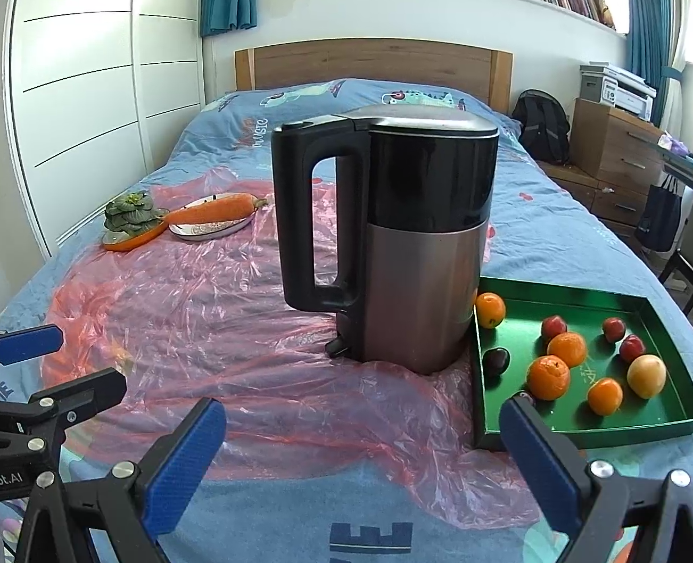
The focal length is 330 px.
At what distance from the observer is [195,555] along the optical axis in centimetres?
16.2

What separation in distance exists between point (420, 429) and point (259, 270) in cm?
30.3

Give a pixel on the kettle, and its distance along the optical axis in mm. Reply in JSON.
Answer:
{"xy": [404, 244], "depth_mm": 240}

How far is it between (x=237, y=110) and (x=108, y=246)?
97.1cm

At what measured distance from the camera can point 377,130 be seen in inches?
7.84

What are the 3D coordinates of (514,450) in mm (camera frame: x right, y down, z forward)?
(55, 55, 86)

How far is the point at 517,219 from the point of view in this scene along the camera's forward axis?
0.60 metres

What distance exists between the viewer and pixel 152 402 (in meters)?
0.28

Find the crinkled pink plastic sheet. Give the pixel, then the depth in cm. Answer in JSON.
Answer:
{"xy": [245, 367], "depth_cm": 31.7}

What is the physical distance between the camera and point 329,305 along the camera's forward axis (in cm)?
26.9

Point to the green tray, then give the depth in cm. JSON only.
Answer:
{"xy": [591, 439], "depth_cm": 20.5}

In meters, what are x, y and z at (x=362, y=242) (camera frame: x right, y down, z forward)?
(0.012, -0.030, 0.254)

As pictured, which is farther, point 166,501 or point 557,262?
point 557,262

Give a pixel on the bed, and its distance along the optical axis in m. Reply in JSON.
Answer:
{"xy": [287, 543], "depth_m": 0.178}

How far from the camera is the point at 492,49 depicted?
4.333 feet

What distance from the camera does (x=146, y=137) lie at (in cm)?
128.9

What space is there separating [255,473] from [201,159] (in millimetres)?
1158

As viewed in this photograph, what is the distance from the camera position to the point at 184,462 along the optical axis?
3.00 inches

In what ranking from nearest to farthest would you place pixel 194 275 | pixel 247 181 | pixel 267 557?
pixel 267 557 → pixel 194 275 → pixel 247 181

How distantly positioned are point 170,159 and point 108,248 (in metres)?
0.83

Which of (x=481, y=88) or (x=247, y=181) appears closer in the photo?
(x=247, y=181)
